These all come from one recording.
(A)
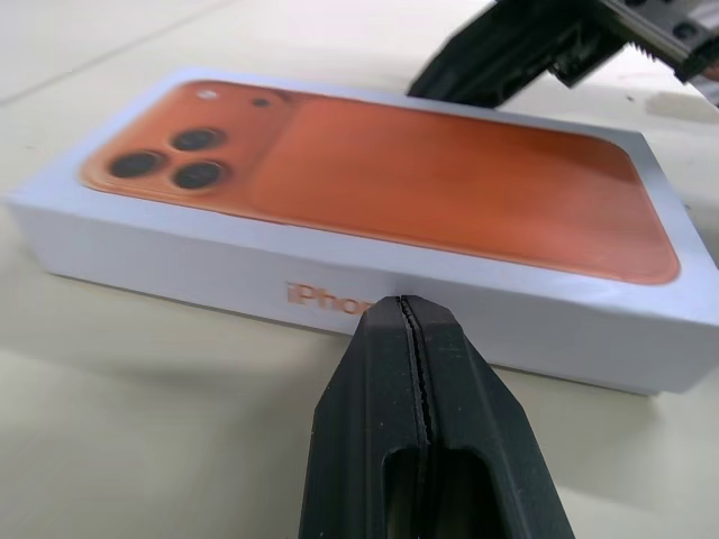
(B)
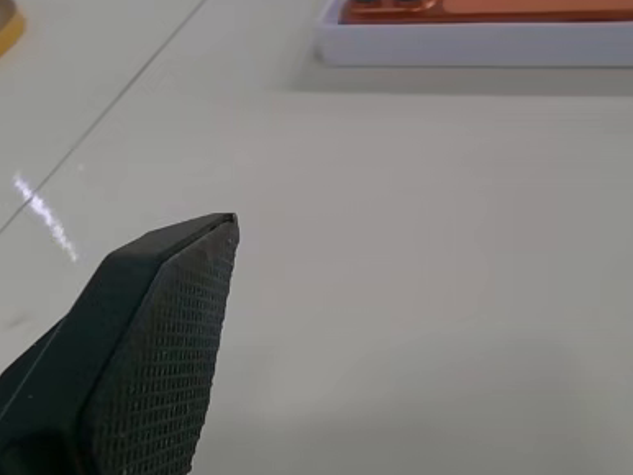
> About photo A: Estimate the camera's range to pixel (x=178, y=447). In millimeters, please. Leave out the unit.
97
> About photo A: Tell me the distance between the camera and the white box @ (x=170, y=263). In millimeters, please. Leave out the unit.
113
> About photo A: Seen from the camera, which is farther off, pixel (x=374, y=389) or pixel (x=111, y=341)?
pixel (x=111, y=341)
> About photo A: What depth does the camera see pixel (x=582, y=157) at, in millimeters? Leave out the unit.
138
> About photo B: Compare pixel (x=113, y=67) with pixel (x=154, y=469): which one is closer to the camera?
pixel (x=154, y=469)
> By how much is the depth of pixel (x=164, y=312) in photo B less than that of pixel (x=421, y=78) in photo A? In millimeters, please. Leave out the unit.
98
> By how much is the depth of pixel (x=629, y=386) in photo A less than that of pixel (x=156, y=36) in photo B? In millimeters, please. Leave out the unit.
232
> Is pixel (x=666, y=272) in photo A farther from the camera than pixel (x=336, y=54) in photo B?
No
